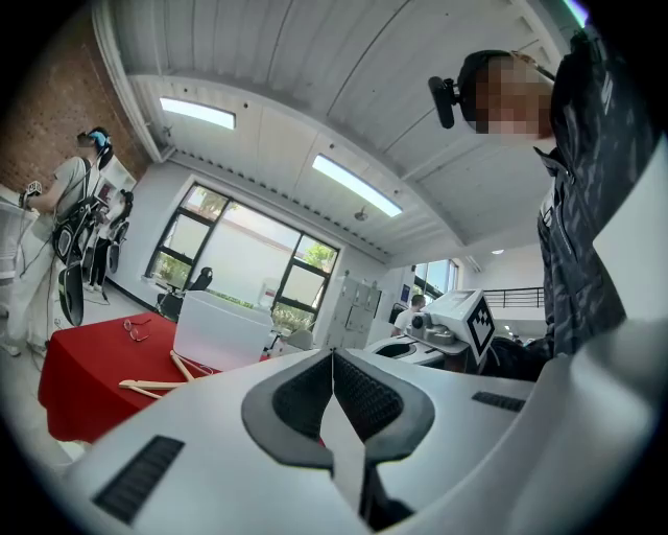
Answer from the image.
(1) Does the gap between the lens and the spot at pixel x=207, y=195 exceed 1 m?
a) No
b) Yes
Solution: b
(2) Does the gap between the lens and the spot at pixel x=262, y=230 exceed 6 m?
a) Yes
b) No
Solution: b
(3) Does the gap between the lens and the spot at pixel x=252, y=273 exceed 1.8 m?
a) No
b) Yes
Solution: b
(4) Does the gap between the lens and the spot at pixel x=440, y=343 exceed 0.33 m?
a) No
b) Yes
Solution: a
